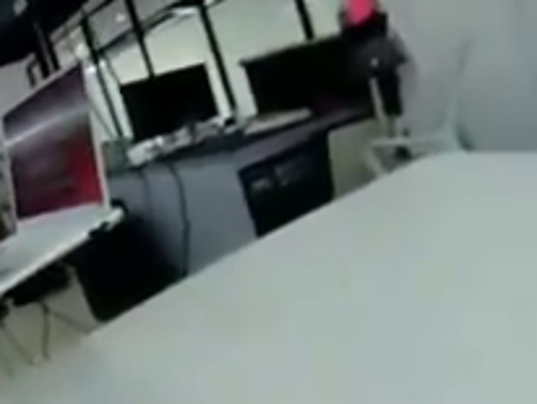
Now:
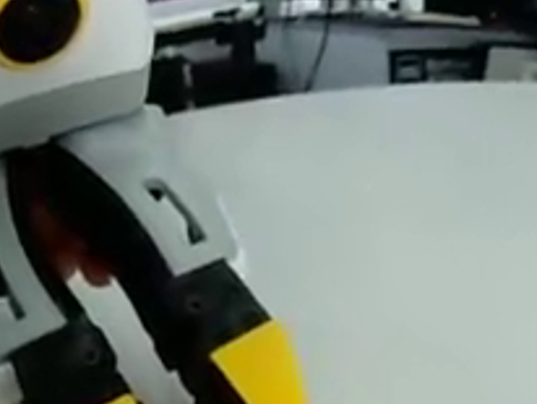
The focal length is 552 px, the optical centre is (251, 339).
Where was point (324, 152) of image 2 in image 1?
[218, 347]
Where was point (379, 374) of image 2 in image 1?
out of view
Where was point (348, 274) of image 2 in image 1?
out of view
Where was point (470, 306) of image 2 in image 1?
out of view
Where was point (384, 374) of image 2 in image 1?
out of view
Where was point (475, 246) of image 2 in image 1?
out of view
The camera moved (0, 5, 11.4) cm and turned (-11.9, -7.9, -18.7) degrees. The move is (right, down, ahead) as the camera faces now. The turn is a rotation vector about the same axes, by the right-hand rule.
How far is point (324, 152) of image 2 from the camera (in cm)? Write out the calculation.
Match in image 1: (218, 347)
Lens distortion: too large to triangulate
Depth by eye ≈ 43.5 cm
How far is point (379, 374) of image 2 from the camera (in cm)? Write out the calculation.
Match in image 1: out of view, so can't triangulate
Depth by eye ≈ 20.6 cm
